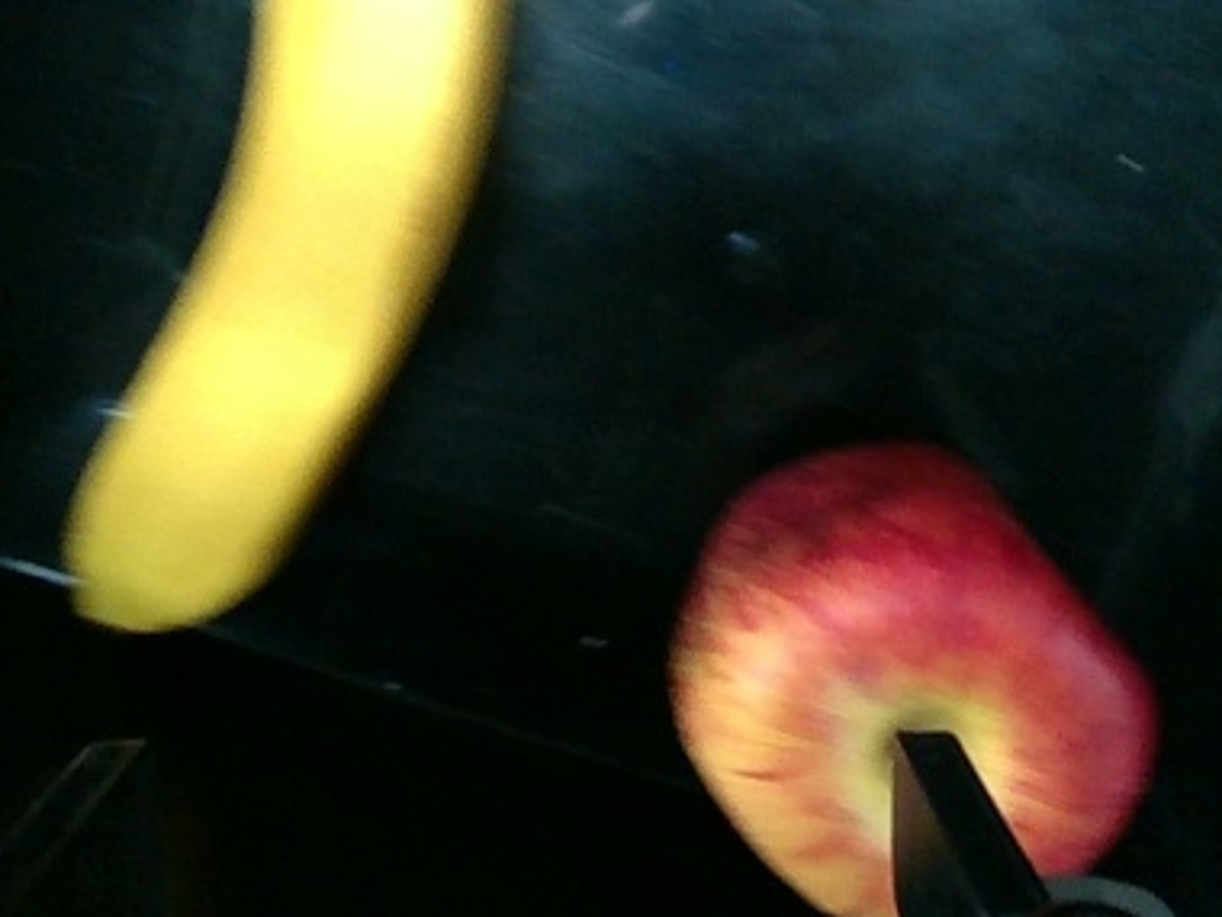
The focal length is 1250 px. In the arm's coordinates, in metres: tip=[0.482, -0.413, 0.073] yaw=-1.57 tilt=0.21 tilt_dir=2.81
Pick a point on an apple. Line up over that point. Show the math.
Apple: at (908, 674)
Spot straight below the gripper: (586, 497)
Offset right in the image ≈ 0.052 m
Offset up in the image ≈ 0.001 m
Image right, in the arm's axes = (cos(yaw), sin(yaw)) = (cos(-1.57), sin(-1.57)) = (0.001, -1.000)
Image up, in the arm's axes = (-sin(yaw), cos(yaw)) = (1.000, 0.001)
Move = offset right * image right + offset up * image up = 0.052 * (0.001, -1.000) + 0.001 * (1.000, 0.001) = (0.001, -0.052) m
Goal = tip + move = (0.482, -0.413) + (0.001, -0.052) = (0.483, -0.465) m
Length of the move = sqrt(0.001^2 + (-0.052)^2) = 0.052 m
Already lined up (within 0.02 m)? 0.052 >= 0.02, so no
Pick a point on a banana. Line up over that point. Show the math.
Banana: at (297, 56)
Spot straight below the gripper: (586, 497)
Offset right in the image ≈ -0.037 m
Offset up in the image ≈ 0.089 m
Image right, in the arm's axes = (cos(yaw), sin(yaw)) = (cos(-1.57), sin(-1.57)) = (0.001, -1.000)
Image up, in the arm's axes = (-sin(yaw), cos(yaw)) = (1.000, 0.001)
Move = offset right * image right + offset up * image up = -0.037 * (0.001, -1.000) + 0.089 * (1.000, 0.001) = (0.089, 0.037) m
Goal = tip + move = (0.482, -0.413) + (0.089, 0.037) = (0.571, -0.376) m
Length of the move = sqrt(0.089^2 + 0.037^2) = 0.096 m
Already lined up (within 0.02 m)? 0.096 >= 0.02, so no
